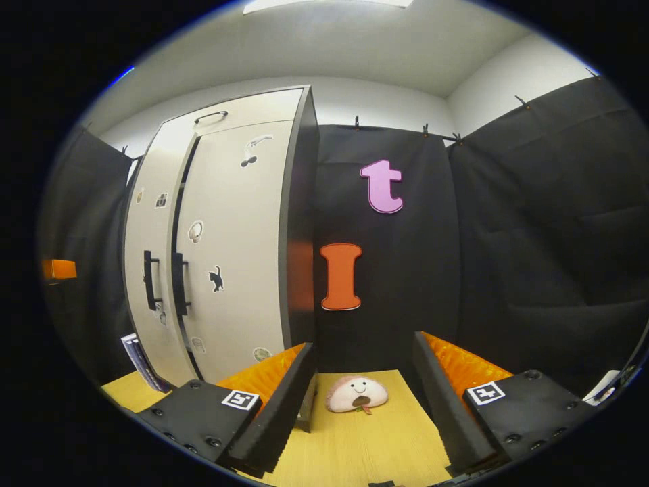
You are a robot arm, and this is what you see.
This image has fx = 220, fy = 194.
> Please determine how far apart the spot at (257, 335) and the small smiling plush toy at pixel (357, 394) are. (Unit: centimetres) No need to be exact. Reply in plain English.
48 cm
> What distance is the spot at (355, 226) from the camera at in centimetres? No need to be exact. Reply in plain English.
It's about 89 cm away.
> Out of the spot at (257, 335) and the small smiling plush toy at pixel (357, 394), which is closer in? Reply in plain English.
The spot at (257, 335).
> Which is farther from the spot the photo was taken from, the spot at (189, 186) or the spot at (333, 91)? Reply in plain English.
The spot at (333, 91) is more distant.
